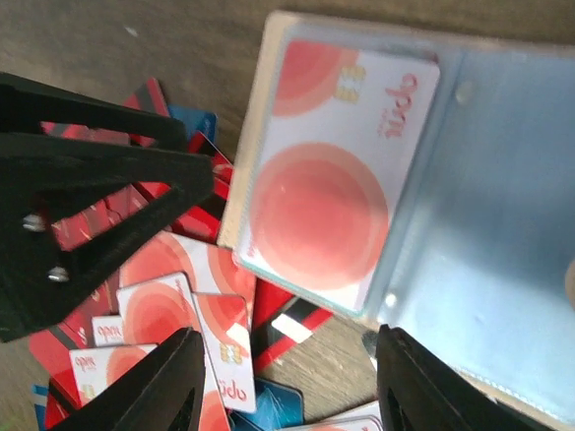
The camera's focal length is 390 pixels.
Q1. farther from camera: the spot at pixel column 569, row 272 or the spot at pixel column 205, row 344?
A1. spot at pixel column 205, row 344

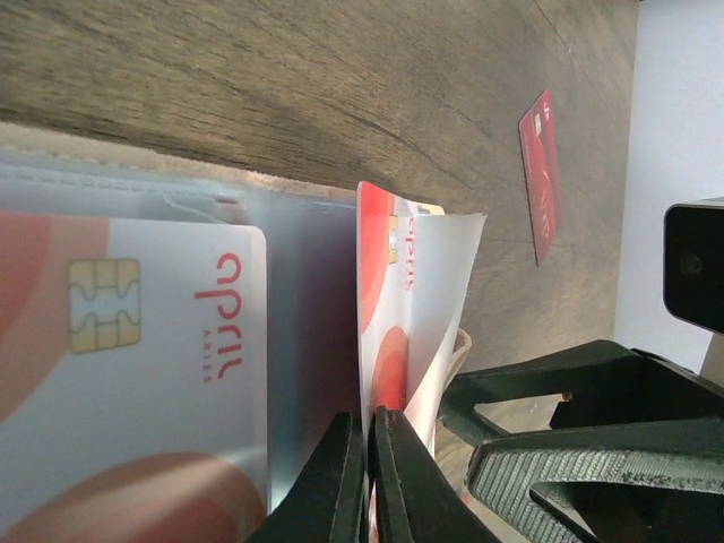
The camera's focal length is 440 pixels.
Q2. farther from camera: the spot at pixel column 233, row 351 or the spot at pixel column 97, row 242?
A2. spot at pixel column 233, row 351

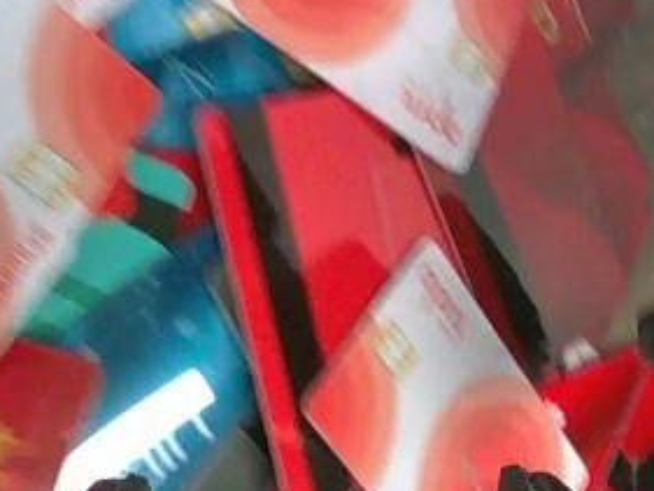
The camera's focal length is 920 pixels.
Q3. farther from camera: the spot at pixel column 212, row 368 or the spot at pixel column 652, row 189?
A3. spot at pixel column 652, row 189

